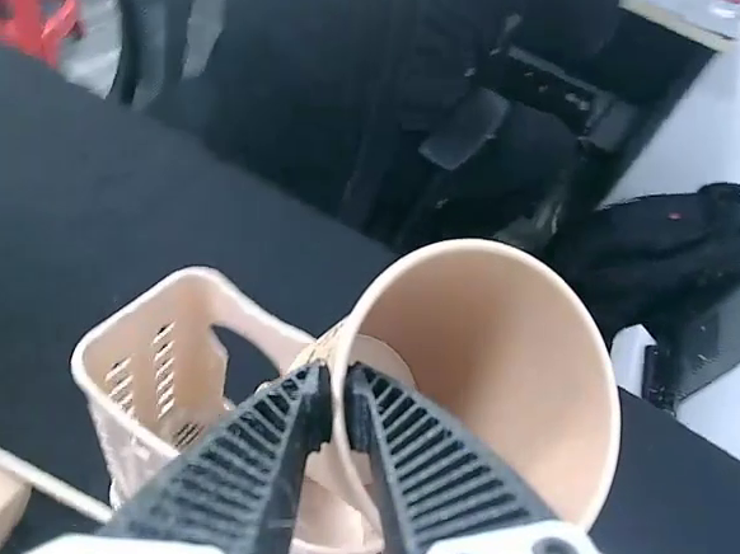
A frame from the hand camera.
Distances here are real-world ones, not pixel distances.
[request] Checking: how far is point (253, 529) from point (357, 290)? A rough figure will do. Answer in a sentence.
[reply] The 3D distance between point (253, 529) and point (357, 290) comes to 39 cm.
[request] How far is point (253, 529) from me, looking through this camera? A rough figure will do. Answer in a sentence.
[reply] Measured from the camera, point (253, 529) is 8 cm away.
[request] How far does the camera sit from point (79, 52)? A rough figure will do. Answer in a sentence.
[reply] The camera is separated from point (79, 52) by 149 cm.
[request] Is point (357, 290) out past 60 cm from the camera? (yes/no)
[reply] no
